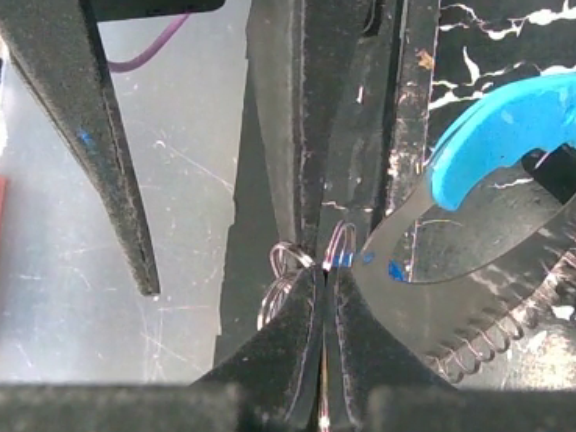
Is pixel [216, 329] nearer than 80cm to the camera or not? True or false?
true
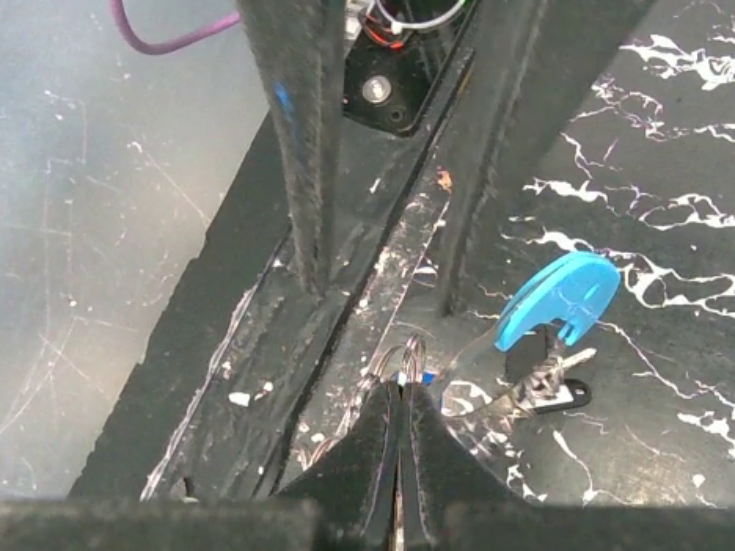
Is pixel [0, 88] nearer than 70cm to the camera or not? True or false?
true
